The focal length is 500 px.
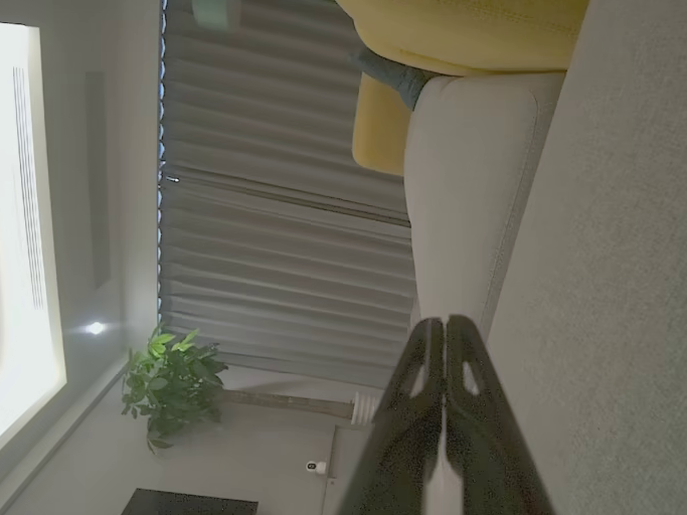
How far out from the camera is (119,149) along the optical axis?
405.2 centimetres

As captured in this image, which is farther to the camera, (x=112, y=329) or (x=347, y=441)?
(x=112, y=329)

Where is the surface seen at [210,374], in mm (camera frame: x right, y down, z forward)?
(-937, 849, 3747)

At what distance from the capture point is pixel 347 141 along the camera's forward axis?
3.876m

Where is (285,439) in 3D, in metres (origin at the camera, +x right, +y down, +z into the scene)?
(-0.430, 1.358, 3.755)

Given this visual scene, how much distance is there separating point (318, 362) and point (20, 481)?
2.189m

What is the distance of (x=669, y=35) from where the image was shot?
0.725 ft

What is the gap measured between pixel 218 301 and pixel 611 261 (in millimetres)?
4356

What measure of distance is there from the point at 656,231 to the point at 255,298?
4.282 m

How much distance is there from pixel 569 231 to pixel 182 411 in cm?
375.0

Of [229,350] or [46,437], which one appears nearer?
[46,437]

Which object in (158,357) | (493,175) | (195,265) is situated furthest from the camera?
(195,265)

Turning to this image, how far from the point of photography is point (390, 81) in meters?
2.456

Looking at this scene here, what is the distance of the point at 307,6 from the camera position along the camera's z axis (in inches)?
142.37

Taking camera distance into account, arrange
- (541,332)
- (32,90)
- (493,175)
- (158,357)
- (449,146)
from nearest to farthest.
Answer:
(541,332)
(493,175)
(449,146)
(32,90)
(158,357)

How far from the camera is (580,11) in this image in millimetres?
485

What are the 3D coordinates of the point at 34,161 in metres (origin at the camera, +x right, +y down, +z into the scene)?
(-1.636, -0.508, 3.025)

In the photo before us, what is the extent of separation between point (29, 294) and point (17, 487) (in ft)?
3.723

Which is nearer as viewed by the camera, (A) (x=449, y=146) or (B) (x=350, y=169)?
(A) (x=449, y=146)

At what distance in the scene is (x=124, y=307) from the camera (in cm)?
452.1

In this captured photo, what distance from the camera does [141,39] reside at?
12.411ft

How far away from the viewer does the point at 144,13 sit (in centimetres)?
373.0

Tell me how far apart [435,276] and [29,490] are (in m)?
3.312
